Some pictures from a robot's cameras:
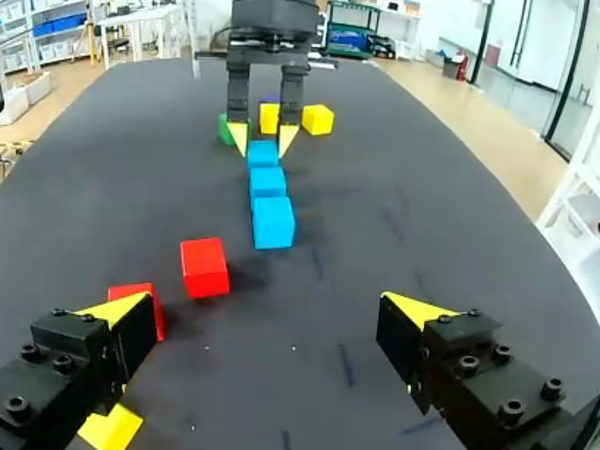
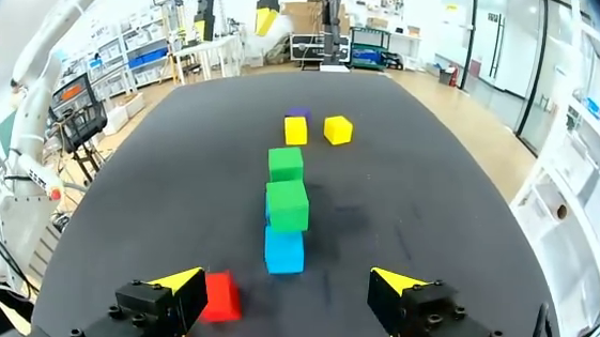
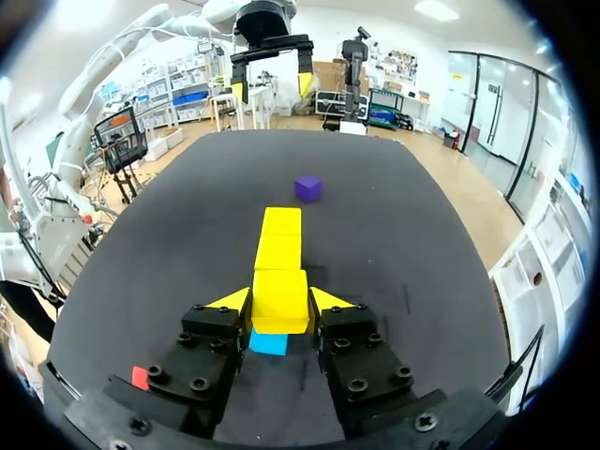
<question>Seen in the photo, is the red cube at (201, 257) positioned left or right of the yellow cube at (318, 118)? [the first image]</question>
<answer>Left</answer>
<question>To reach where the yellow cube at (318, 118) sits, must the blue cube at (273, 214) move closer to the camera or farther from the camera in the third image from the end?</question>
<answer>Farther</answer>
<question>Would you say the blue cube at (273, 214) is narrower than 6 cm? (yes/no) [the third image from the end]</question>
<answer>Yes</answer>
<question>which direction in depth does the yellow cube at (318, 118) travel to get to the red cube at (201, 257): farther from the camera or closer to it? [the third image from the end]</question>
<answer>Closer</answer>
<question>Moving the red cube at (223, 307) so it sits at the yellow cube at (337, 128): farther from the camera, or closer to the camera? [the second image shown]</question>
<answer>Farther</answer>
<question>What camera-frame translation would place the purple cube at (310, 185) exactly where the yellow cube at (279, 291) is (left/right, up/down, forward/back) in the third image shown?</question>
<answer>Left 4 cm, down 9 cm, back 20 cm</answer>
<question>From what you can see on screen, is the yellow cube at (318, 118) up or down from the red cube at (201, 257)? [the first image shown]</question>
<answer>Up</answer>
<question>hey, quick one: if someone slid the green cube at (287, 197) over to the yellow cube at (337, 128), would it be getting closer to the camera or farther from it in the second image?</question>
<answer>Farther</answer>
